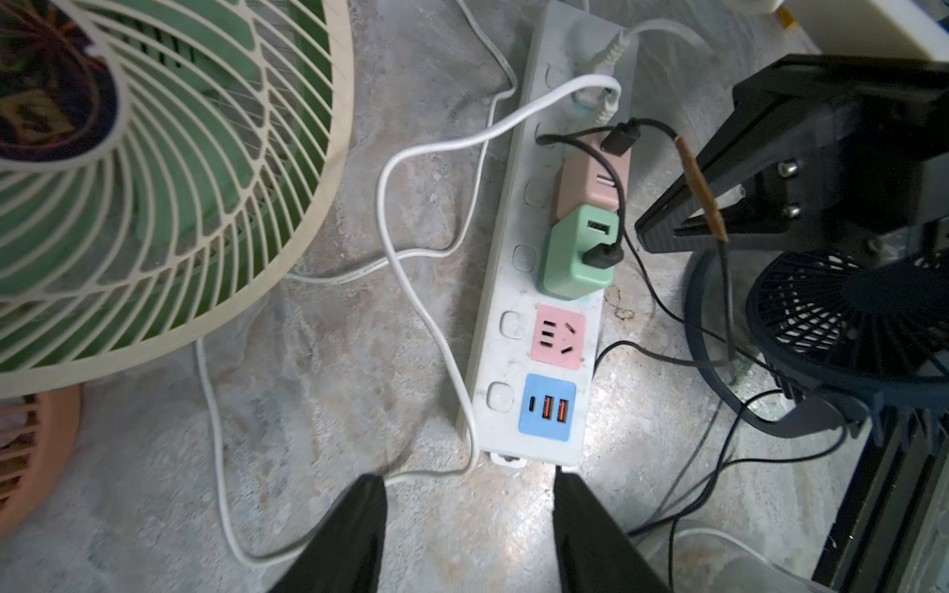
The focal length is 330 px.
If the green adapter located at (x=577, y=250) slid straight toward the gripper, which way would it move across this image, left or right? left
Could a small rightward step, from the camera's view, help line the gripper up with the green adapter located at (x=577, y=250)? yes
